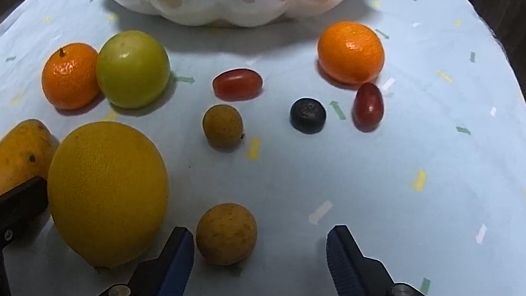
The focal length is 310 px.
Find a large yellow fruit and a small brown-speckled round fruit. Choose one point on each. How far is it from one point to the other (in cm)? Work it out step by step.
Large yellow fruit: at (107, 174), depth ≈ 10.1 cm
Small brown-speckled round fruit: at (226, 235), depth ≈ 11.7 cm
Offset across the image ≈ 4.9 cm
Depth offset = 11.7 − 10.1 = 1.6 cm
Total distance = √(offset across the image² + depth offset²) = √(4.9² + 1.6²) = 5.2 cm
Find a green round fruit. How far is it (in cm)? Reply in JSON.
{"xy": [132, 69], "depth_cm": 15.7}
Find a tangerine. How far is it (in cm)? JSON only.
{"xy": [350, 48], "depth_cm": 17.8}
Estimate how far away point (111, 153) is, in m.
0.106
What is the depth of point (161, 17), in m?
0.237
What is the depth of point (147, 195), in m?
0.110
